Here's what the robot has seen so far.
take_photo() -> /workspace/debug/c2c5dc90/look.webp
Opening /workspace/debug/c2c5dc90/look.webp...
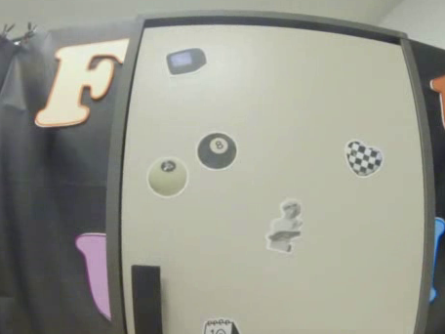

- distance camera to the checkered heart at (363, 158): 33.9cm
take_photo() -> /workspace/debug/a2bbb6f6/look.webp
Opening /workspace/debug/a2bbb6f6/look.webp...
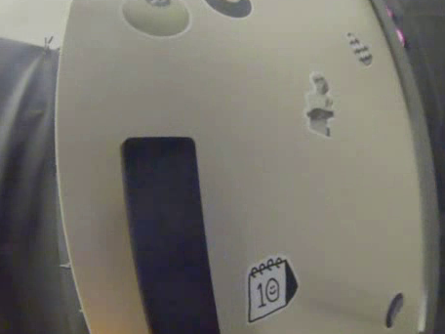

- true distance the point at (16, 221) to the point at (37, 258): 16.0cm
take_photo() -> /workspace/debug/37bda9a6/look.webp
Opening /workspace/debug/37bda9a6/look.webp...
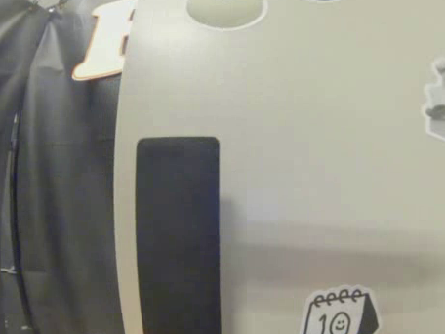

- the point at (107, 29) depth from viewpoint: 77.9cm
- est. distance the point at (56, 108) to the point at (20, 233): 38.3cm
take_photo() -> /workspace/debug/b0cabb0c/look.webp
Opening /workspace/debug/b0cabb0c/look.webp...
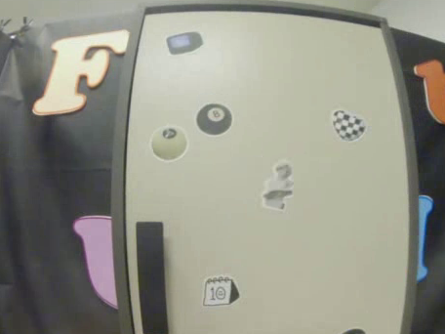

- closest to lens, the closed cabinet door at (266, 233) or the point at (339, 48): the closed cabinet door at (266, 233)
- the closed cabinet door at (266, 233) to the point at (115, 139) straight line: 21.9cm
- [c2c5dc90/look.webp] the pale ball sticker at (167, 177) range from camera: 33.8cm
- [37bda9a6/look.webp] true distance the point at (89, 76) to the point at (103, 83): 5.1cm
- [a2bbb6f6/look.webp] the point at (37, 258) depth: 89.6cm
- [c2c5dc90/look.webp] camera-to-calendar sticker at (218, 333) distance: 30.1cm
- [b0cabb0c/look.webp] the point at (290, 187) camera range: 36.0cm
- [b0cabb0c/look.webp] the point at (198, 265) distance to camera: 34.3cm
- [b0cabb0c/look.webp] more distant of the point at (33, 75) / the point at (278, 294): the point at (33, 75)
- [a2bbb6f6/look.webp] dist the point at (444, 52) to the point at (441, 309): 87.4cm
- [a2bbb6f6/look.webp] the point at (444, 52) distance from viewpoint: 70.8cm
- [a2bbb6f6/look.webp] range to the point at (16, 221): 85.7cm
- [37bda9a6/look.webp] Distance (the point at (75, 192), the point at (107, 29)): 51.3cm
